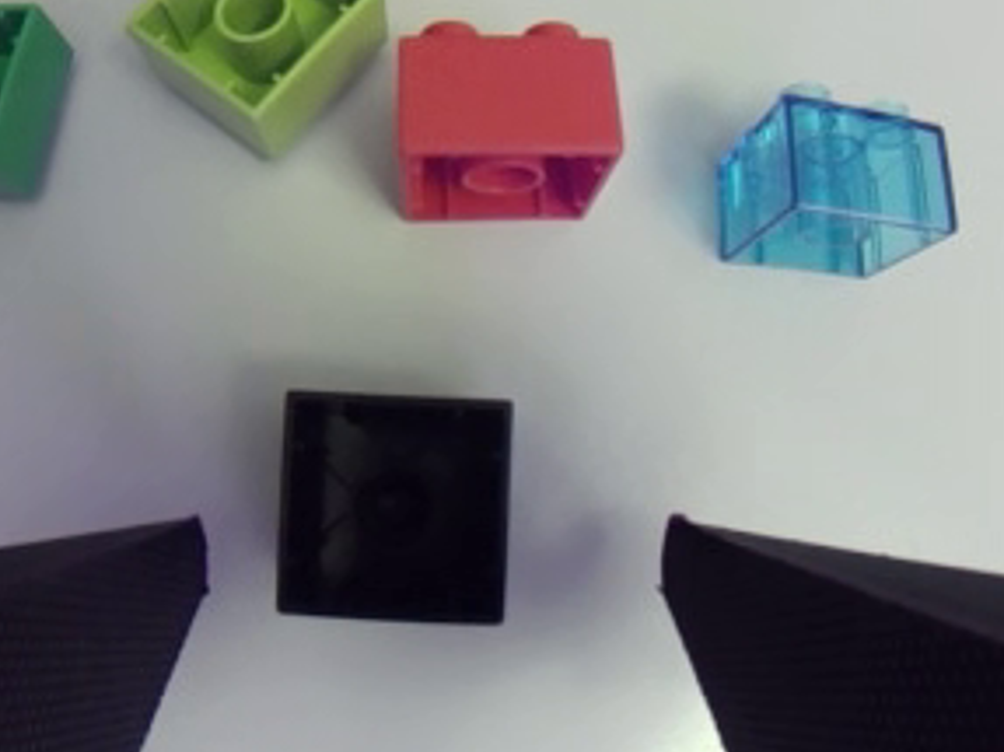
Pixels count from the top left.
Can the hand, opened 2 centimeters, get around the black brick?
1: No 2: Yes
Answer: 1
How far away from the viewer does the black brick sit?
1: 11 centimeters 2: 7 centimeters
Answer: 1
